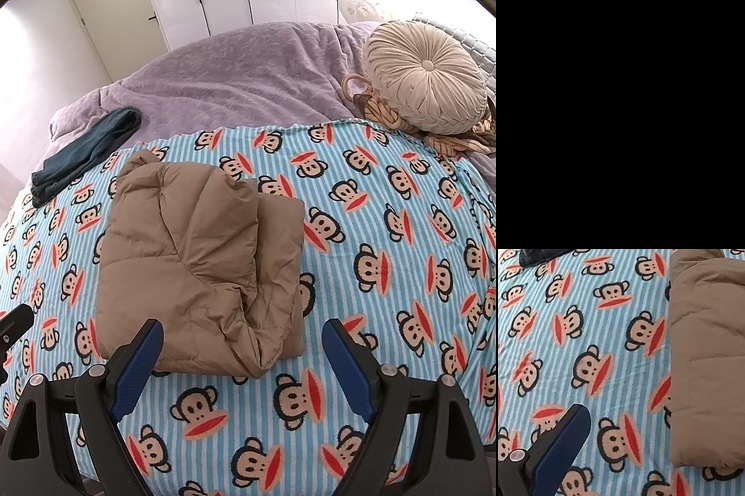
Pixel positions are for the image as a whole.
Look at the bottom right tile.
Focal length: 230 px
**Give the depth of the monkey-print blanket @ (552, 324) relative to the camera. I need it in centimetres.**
About 44.7 centimetres from the camera.

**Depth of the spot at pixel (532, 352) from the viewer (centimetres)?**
The camera is 43.2 centimetres from the spot at pixel (532, 352).

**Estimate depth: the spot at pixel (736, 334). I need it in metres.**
It's 0.245 metres away.

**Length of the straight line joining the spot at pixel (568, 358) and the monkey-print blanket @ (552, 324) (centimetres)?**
Looks like 9.0 centimetres.

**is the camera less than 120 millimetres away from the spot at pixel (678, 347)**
no

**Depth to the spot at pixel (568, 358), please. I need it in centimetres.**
40.9 centimetres or so.

